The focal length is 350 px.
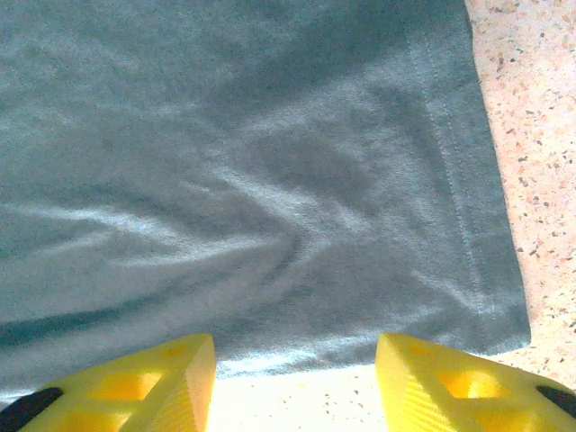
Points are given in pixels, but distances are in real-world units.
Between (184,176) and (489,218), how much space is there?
0.152 m

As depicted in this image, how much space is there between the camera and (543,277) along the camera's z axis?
0.170 metres

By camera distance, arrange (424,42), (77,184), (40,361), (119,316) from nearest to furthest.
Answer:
(424,42)
(77,184)
(119,316)
(40,361)

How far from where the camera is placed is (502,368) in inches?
2.70

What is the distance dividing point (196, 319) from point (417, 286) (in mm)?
128

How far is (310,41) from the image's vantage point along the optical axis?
0.506 ft

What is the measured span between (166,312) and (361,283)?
0.118m

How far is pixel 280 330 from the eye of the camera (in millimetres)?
204

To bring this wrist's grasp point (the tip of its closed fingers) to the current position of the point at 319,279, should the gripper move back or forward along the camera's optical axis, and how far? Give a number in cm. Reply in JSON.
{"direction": "forward", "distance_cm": 9.7}

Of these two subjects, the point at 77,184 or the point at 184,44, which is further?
the point at 77,184

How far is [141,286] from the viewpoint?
0.694ft

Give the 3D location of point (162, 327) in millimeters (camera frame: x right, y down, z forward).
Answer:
(-79, 67, 219)

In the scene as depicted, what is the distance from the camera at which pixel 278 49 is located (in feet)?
0.516

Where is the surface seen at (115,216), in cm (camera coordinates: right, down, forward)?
(-9.9, -0.2, 19.9)

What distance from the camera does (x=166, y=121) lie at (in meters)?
0.177

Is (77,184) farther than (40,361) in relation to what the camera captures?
No

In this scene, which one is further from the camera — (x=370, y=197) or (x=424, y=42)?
(x=370, y=197)

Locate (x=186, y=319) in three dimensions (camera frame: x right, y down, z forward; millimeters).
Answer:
(-62, 60, 213)

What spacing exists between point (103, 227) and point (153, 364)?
15.4cm

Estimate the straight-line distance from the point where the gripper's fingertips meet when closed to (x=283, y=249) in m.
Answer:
0.097

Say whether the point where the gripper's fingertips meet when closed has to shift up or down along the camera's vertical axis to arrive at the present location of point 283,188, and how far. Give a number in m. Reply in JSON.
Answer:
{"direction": "up", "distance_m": 0.050}

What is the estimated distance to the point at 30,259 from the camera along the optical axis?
0.718 feet

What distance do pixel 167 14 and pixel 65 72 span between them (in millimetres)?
63

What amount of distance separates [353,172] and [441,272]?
0.068m

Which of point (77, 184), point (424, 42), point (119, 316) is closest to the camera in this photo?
point (424, 42)

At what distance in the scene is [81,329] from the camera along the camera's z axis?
0.231 meters

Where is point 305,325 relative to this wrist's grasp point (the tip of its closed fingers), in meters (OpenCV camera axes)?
(0.008, 0.025, 0.107)
